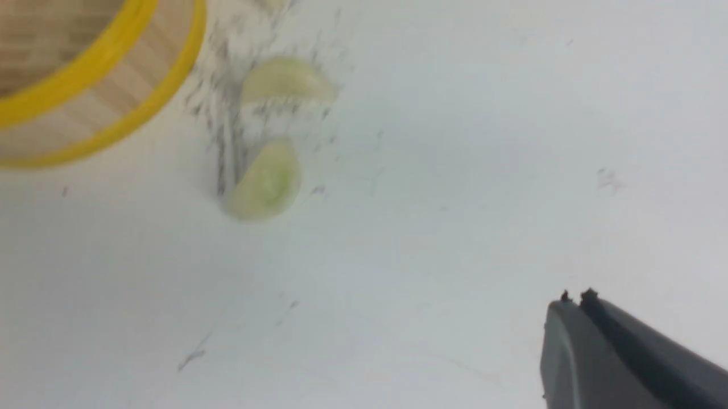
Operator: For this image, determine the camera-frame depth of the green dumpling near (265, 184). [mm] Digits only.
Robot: 326
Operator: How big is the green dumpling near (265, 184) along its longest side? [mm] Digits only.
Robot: 55
